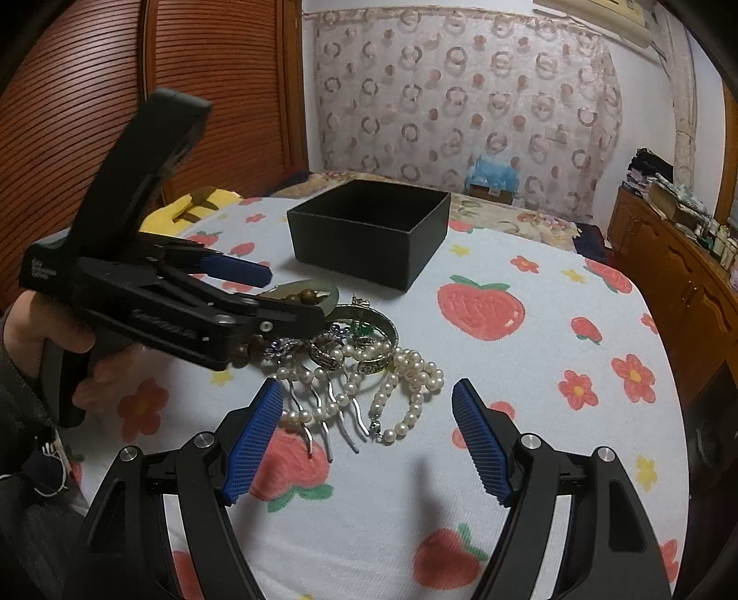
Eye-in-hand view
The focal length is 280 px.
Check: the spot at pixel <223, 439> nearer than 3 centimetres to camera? No.
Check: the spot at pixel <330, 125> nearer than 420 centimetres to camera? Yes.
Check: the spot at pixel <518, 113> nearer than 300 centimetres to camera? Yes.
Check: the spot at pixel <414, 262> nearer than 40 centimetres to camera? Yes.
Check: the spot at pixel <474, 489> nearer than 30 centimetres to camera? Yes.
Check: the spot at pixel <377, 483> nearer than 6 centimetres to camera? No.
